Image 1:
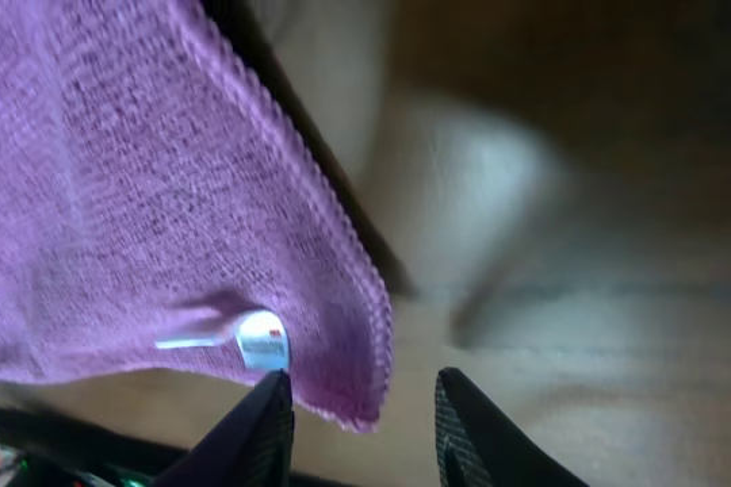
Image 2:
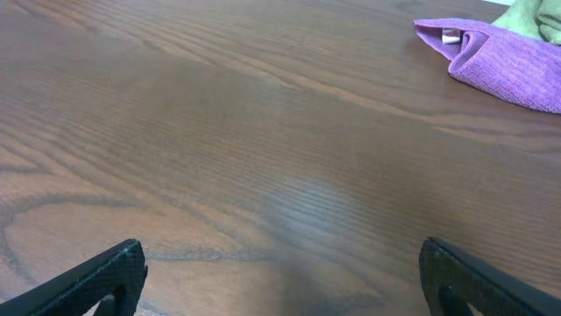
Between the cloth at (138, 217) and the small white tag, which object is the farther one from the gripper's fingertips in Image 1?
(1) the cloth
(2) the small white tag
1
